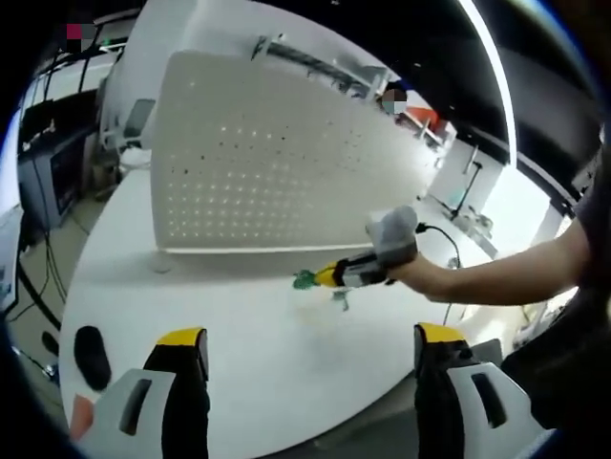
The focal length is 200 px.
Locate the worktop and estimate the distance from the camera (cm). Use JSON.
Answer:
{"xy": [248, 335], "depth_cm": 28.7}

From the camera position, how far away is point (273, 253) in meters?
0.47

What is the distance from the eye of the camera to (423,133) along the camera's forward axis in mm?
2977

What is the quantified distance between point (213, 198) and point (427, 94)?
444.6 cm

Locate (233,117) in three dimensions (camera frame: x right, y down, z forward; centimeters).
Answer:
(-11.5, -17.9, 25.9)

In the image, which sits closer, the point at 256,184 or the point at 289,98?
the point at 289,98

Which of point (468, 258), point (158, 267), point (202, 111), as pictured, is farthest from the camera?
point (468, 258)

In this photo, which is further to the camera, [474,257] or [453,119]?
[453,119]

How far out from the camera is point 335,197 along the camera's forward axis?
1.503ft

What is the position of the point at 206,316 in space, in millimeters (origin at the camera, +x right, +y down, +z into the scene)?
(-166, 136, 282)

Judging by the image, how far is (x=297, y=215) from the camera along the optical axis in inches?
17.42

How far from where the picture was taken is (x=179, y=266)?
337 millimetres

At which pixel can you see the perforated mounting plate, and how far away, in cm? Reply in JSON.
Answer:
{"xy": [277, 153], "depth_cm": 33.3}

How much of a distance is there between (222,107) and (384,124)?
1.088ft

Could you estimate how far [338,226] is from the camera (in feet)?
1.73

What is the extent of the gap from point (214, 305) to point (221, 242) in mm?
141

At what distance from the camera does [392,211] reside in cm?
24.9

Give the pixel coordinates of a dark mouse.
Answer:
[91, 356]

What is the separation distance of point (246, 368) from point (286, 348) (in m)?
0.08

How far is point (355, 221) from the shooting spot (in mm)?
546
